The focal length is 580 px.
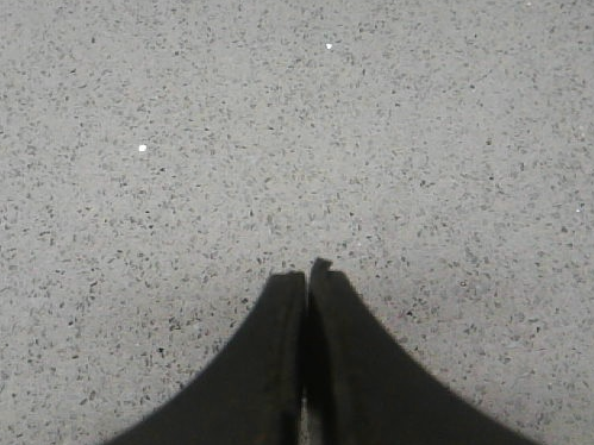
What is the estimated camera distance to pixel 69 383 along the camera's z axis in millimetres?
267

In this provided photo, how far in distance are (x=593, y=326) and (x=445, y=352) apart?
0.066 metres

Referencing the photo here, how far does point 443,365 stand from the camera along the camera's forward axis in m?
0.260

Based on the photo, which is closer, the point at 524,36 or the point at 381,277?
the point at 381,277

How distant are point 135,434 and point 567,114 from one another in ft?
0.940

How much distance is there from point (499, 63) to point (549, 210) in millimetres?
84

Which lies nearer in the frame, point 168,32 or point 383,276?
point 383,276

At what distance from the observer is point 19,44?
0.326 meters

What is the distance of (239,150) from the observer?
0.298 m

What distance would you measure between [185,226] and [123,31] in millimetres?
124

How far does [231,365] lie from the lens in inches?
3.27

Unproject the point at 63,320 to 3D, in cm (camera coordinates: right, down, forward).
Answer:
(-10.7, 4.5, 27.6)

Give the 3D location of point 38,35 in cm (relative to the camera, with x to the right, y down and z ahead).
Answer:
(-14.6, -10.6, 32.8)

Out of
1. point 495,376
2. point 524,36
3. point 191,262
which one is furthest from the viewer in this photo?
point 524,36

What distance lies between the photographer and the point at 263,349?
0.088 metres

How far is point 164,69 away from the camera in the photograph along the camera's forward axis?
1.038ft

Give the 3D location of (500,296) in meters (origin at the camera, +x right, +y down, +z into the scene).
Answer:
(0.092, 0.034, 0.268)

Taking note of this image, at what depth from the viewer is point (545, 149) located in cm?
29.0

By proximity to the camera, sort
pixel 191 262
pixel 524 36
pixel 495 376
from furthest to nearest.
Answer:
pixel 524 36, pixel 191 262, pixel 495 376

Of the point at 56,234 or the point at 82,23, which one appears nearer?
the point at 56,234

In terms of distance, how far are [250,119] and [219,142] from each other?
0.020 meters

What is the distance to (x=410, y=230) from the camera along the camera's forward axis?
0.280m

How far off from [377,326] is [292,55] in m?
0.245
